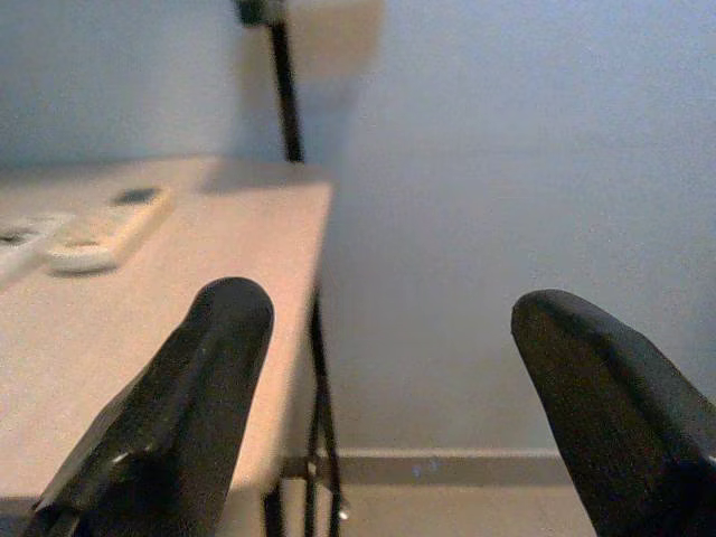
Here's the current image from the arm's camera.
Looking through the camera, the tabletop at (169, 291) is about 28.3 centimetres away.
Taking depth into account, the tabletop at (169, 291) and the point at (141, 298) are 1.6 centimetres apart.
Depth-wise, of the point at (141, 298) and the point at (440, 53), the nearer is the point at (141, 298).
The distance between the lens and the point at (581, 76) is 52.0 centimetres.
